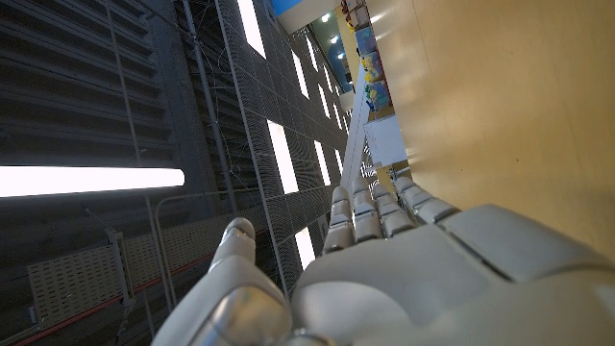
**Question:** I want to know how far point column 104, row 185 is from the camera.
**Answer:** 139 cm.

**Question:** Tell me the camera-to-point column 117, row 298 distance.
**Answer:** 149 cm.

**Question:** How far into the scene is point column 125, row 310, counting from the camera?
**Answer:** 151 cm.

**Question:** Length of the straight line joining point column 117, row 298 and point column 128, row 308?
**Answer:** 10 cm.

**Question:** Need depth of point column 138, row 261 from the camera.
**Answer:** 164 cm.

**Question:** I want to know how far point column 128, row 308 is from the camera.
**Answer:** 151 cm.

